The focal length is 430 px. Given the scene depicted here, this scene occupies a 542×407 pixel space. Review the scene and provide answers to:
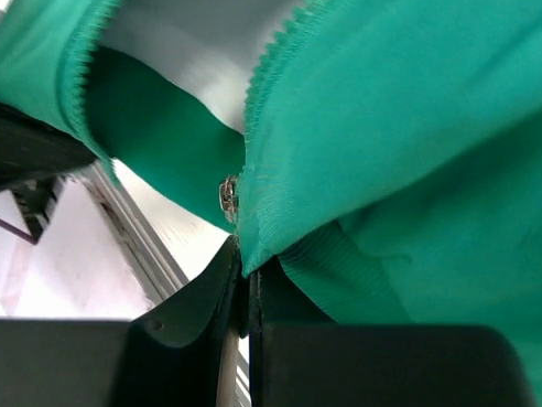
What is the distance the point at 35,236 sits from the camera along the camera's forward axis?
0.468 m

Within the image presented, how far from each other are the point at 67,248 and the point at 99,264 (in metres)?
0.062

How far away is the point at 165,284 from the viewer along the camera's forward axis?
13.55 inches

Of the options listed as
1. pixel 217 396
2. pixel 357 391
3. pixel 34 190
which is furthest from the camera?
pixel 34 190

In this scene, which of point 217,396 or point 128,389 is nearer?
point 128,389

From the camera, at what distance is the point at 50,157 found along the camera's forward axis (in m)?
0.173

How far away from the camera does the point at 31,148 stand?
0.544 feet

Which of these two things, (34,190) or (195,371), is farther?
(34,190)

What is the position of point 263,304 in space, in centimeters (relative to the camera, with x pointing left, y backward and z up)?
(0.1, -8.6, -2.0)

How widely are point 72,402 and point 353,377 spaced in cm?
2.0

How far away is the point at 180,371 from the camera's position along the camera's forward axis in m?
0.047

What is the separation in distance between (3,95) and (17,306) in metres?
0.449

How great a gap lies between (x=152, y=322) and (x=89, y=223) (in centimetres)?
35.3

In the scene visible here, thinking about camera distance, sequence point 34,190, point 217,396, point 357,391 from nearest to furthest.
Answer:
point 357,391
point 217,396
point 34,190

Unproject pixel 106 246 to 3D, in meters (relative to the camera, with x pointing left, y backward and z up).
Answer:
(0.145, -0.379, -0.038)

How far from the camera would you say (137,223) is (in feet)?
1.180

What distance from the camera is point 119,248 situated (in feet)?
1.202

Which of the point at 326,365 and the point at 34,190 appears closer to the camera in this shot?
the point at 326,365

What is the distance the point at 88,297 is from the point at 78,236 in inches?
2.29

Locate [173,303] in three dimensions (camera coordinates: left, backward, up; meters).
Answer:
(0.020, -0.087, -0.020)

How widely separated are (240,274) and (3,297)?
1.837 ft

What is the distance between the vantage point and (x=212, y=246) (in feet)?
0.976

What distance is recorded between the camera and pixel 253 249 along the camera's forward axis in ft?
0.403
